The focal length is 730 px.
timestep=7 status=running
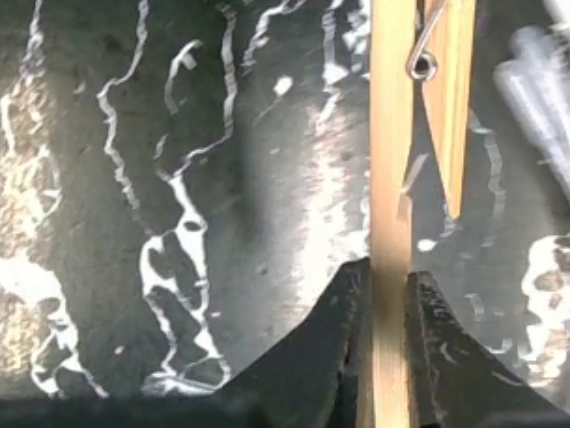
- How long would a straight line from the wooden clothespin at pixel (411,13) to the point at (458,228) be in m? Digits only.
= 0.210
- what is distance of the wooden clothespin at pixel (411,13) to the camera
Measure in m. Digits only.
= 0.110
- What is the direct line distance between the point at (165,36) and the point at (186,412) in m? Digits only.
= 0.261
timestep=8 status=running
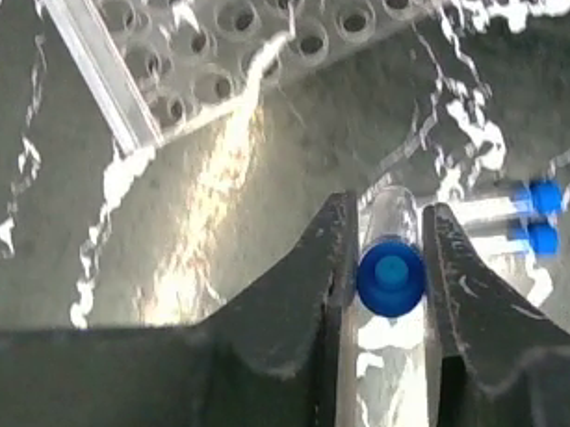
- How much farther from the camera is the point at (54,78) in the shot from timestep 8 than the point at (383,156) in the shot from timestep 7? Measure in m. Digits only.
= 0.180
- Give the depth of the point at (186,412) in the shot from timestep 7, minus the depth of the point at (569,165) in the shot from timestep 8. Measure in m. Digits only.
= -0.249
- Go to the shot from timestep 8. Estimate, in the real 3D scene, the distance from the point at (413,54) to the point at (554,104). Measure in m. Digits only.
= 0.062
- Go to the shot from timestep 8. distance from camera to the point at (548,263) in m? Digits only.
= 0.294
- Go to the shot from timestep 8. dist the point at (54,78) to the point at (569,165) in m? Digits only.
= 0.211
